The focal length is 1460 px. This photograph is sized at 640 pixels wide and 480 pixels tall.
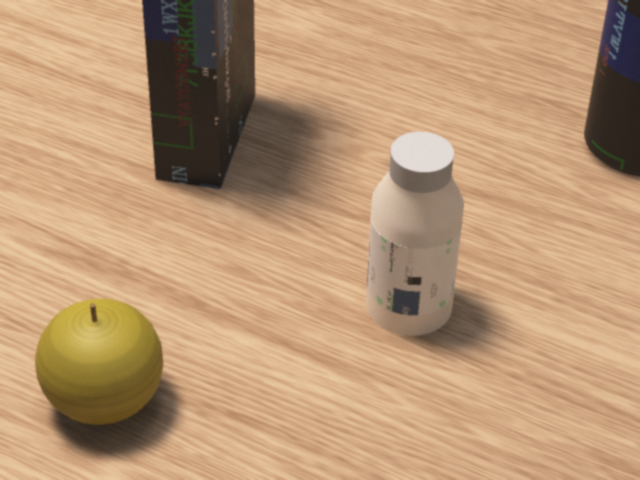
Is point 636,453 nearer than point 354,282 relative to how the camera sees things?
Yes

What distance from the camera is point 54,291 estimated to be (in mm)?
765

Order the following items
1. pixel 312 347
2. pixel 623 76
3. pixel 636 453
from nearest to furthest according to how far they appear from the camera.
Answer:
pixel 636 453
pixel 312 347
pixel 623 76

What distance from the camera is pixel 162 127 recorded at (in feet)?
2.634

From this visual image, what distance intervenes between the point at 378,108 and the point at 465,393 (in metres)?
0.229

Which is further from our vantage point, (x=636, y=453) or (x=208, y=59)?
(x=208, y=59)

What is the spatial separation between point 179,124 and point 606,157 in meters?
0.246

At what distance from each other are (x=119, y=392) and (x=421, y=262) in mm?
159

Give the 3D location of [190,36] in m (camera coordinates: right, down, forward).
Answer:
(-0.067, -0.105, 0.757)

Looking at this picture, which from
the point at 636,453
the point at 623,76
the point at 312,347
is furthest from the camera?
the point at 623,76

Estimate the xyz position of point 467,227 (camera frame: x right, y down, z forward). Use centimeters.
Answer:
(8.1, -0.7, 80.7)

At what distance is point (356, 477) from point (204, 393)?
0.292 feet

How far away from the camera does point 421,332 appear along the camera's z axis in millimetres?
746

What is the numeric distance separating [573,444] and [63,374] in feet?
0.795

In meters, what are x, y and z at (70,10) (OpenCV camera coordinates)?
(-0.163, -0.150, 0.953)

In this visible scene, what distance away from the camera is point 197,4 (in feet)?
2.437

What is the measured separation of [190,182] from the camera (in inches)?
32.54

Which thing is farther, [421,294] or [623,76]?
[623,76]

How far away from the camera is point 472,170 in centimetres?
84.3

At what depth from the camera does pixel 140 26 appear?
0.942 meters

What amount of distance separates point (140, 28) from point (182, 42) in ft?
0.615

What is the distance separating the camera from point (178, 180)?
827mm

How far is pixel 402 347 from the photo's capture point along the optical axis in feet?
2.430
